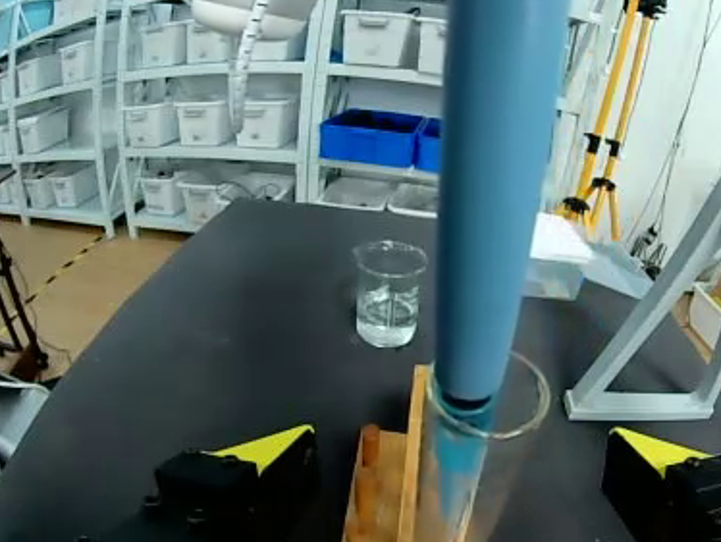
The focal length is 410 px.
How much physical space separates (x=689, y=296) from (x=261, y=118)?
266.2cm

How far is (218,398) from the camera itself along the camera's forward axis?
1.039 ft

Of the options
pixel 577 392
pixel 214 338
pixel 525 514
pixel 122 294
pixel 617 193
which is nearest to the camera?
pixel 525 514

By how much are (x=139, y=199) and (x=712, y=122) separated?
143.22 inches

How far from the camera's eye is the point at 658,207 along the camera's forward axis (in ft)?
6.591

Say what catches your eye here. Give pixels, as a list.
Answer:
- test tube [461, 515]

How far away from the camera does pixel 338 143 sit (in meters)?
1.700

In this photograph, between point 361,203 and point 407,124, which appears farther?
point 407,124

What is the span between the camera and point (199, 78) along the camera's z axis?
2.143 m

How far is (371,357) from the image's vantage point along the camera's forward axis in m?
0.369

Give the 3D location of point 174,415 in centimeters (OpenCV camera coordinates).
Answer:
(-16.0, 11.2, 29.6)

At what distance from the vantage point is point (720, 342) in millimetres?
245

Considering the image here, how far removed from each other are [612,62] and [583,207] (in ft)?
2.134

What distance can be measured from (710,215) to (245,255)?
1.650ft

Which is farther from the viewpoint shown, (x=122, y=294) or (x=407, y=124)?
(x=407, y=124)

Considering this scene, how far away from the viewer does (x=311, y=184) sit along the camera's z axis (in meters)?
1.882

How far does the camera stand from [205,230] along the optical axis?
0.585 meters

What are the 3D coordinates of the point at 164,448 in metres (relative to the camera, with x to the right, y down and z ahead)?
(-0.159, 0.129, 0.267)
